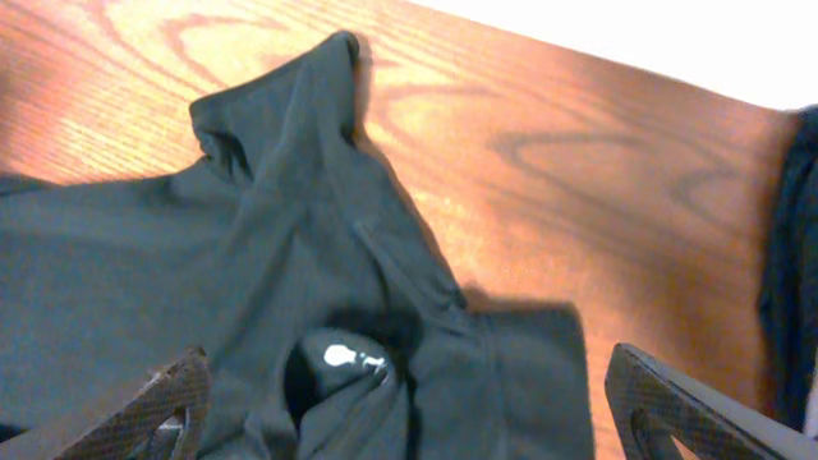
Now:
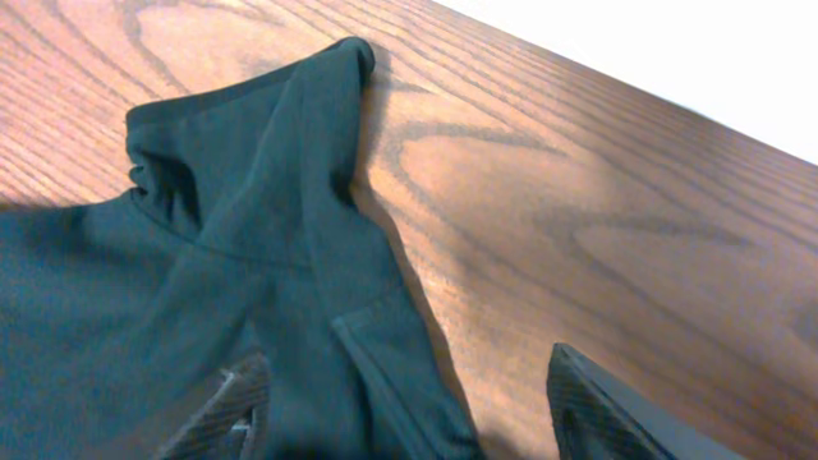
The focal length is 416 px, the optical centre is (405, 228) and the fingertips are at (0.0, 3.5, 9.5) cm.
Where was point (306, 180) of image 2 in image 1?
[322, 136]
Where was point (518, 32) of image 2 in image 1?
[460, 13]
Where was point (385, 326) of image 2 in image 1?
[389, 225]
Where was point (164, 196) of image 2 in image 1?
[225, 158]
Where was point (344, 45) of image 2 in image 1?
[336, 37]
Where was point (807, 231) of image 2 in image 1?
[678, 130]
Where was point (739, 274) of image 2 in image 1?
[633, 164]
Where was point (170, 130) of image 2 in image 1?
[221, 114]
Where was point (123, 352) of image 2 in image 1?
[213, 265]
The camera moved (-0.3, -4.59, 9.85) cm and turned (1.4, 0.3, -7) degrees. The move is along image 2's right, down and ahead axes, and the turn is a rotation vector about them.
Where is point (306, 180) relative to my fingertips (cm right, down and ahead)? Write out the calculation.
In image 1: (322, 136)
Lens distortion: small
Without the rotation = (322, 136) rotated by (-1.4, -0.3, 7) degrees = (331, 137)
Parallax in y = 137 - 180 = -43 px
Pixels from centre = 137 - 228 = -91 px
Depth = (focal length × move down - pixels from centre × move ahead) / parallax = (416 × (-4.59) - (-91) × 9.85) / (-43) = (-1909.44 - (-896.35)) / (-43) = -1013.09 / (-43) = 23.6 cm
Right of the camera = (x - centre x) × depth / focal length = (306 - 405) × 23.6 / 416 = -5.6 cm
Down from the camera = (y - centre y) × depth / focal length = (180 - 228) × 23.6 / 416 = -2.7 cm
From the fingertips = (right, down, depth) - fingertips = (-5.6, -2.7, 23.6) - (0.0, 3.5, 9.5) = (-5.6, -6.2, 14.1) cm
Between the fingers? no
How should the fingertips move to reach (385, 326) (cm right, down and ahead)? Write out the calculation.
In image 1: (389, 225)
Lens distortion: small
Without the rotation = (389, 225) rotated by (-1.4, -0.3, 7) degrees = (387, 233)
Parallax in y = 233 - 326 = -93 px
Pixels from centre = 233 - 228 = 5 px
Depth = (focal length × move down - pixels from centre × move ahead) / parallax = (416 × (-4.59) - 5 × 9.85) / (-93) = (-1909.44 - 49.25) / (-93) = -1958.69 / (-93) = 21.1 cm
Right of the camera = (x - centre x) × depth / focal length = (385 - 405) × 21.1 / 416 = -1.0 cm
Down from the camera = (y - centre y) × depth / focal length = (326 - 228) × 21.1 / 416 = 5.0 cm
From the fingertips = (right, down, depth) - fingertips = (-1.0, 5.0, 21.1) - (0.0, 3.5, 9.5) = (-1.0, 1.5, 11.6) cm
Between the fingers? no
